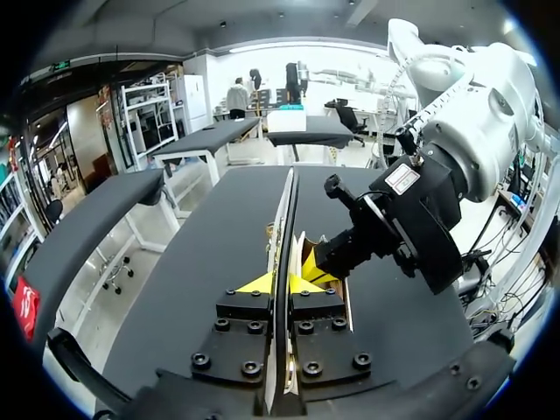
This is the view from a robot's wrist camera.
[request] How far apart, point to point, are point [188, 259] and point [244, 163]? Give it in centimetres.
[reply] 298 cm
[request] So how far away from us is point [220, 133] in this picture? Give it in centimetres.
[reply] 169 cm
[request] At what distance from the camera does point [188, 259] appear? Give it in centimetres.
[reply] 39 cm
[request] Compare the depth of point [422, 167] and point [332, 94]; which is closer to the camera?
[reply] point [422, 167]
